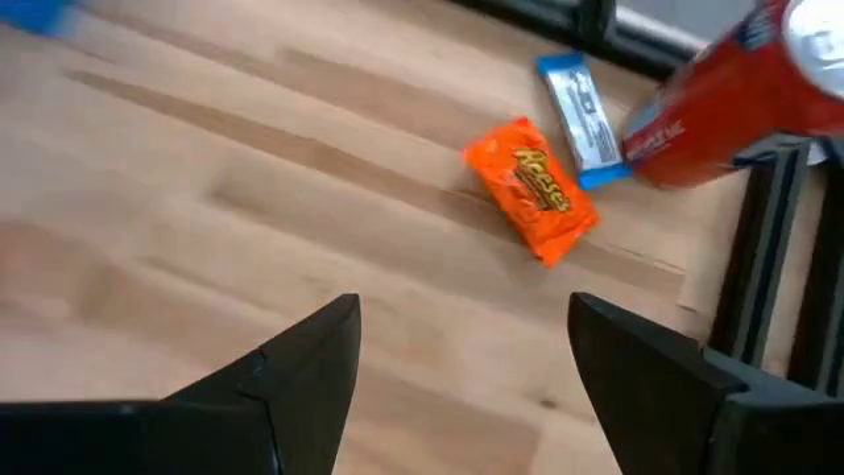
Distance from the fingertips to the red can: 174 mm.
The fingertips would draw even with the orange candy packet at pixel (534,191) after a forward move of 160 mm.
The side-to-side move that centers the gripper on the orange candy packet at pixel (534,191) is 53 mm to the right.
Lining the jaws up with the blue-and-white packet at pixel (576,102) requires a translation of 84 mm to the right and 40 mm up.
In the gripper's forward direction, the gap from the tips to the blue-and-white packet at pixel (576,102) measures 197 mm.
